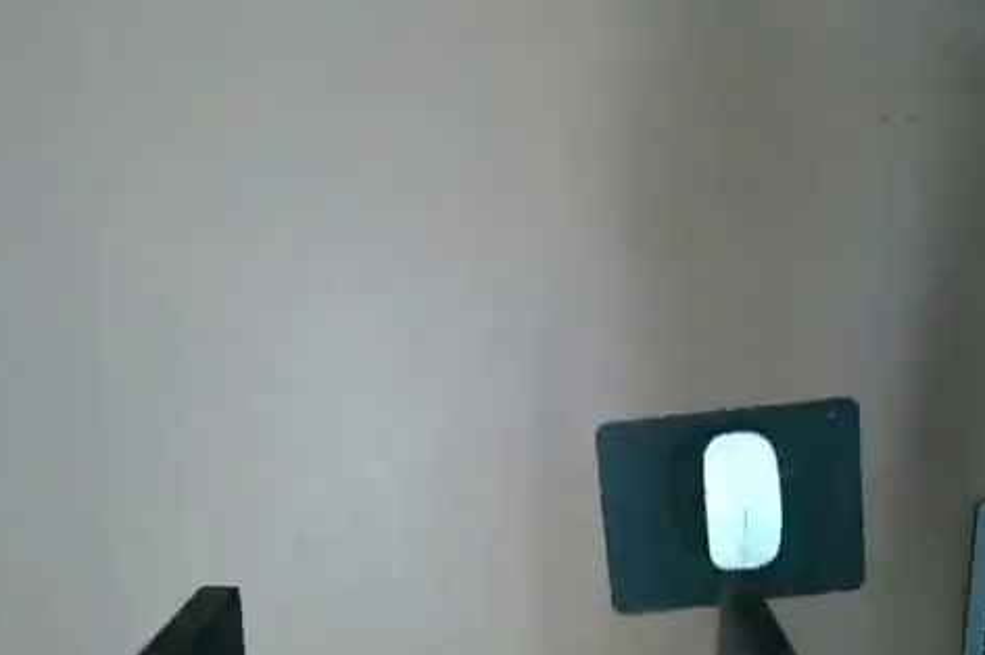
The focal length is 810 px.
open gripper how much for the white mouse? 2in
